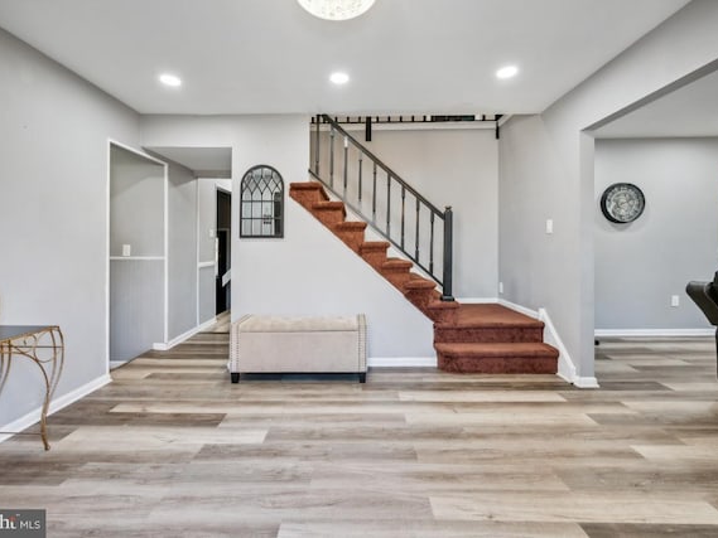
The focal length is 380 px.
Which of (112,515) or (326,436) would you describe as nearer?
(112,515)

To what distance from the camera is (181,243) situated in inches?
189

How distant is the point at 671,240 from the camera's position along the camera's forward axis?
16.1 ft

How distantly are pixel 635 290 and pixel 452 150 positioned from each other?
9.99 ft

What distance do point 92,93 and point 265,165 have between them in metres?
1.49

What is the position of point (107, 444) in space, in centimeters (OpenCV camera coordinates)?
(-149, 104, 226)

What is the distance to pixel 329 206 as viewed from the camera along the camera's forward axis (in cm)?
375

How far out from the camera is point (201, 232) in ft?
17.9

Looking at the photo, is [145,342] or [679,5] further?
[145,342]

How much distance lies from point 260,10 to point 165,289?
10.7 ft

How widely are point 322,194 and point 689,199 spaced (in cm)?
483

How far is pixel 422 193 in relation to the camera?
4974 mm

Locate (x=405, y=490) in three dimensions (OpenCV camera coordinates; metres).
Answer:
(0.22, 1.07, 1.81)

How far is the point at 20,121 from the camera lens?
8.18ft

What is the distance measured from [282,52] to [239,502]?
2.73 metres

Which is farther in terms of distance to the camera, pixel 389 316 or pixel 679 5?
pixel 389 316

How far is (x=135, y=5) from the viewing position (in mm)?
2119

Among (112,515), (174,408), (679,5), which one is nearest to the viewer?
(112,515)

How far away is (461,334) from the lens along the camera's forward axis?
3.78 meters

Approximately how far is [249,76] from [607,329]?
5.20 metres

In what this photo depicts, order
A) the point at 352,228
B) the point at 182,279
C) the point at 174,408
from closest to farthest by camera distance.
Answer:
the point at 174,408
the point at 352,228
the point at 182,279

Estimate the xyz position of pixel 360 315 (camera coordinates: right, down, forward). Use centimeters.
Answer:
(1, 45, 362)

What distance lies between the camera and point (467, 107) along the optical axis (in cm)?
362
